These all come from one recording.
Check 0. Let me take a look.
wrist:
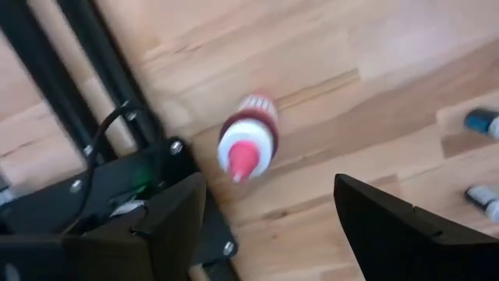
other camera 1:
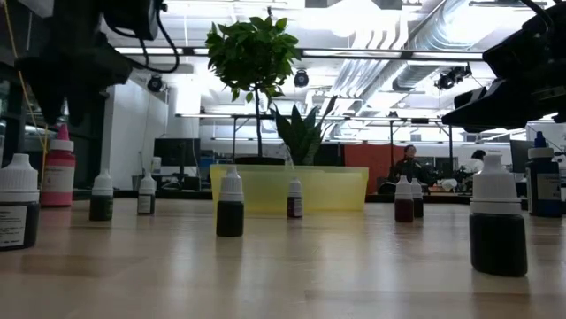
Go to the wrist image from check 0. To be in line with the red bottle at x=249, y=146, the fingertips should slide 1.1 centimetres to the left.
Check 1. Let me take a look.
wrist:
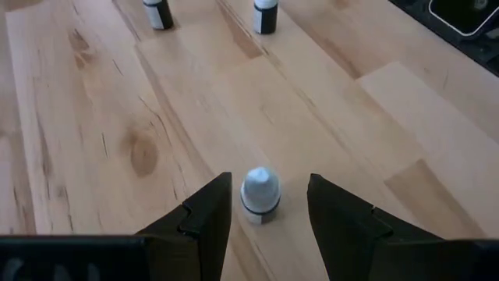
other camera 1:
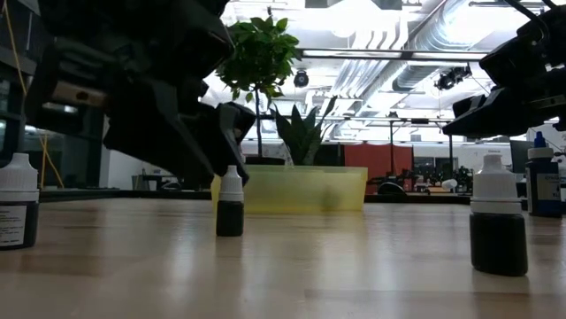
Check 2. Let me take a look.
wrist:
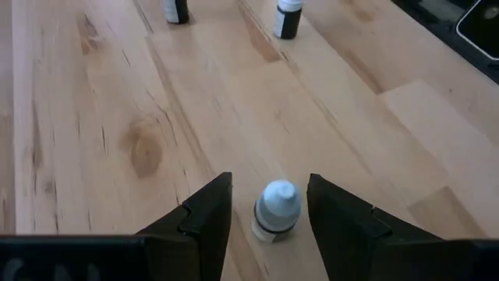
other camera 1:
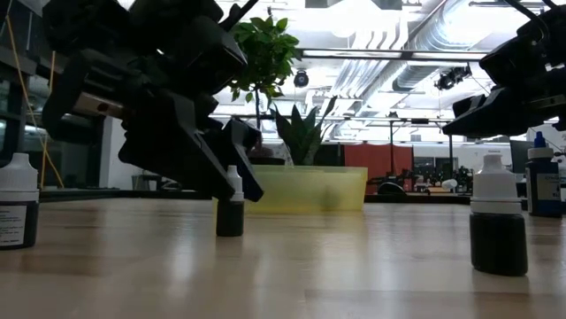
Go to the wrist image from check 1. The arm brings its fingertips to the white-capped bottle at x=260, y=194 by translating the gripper 0.6 centimetres to the left, 0.2 centimetres down and 0.3 centimetres back.
